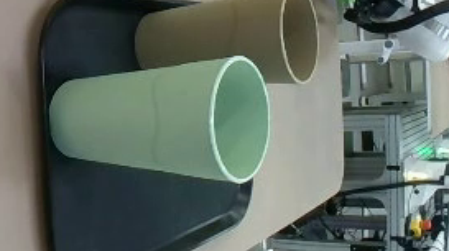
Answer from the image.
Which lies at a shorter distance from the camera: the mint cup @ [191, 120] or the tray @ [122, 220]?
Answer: The mint cup is in front.
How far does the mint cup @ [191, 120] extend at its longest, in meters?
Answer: I'd say 0.171 m.
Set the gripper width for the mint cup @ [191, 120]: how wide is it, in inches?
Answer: It's about 2.8 in across.
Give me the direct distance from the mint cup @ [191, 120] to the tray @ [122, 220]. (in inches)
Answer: Roughly 8.0 in in a straight line.
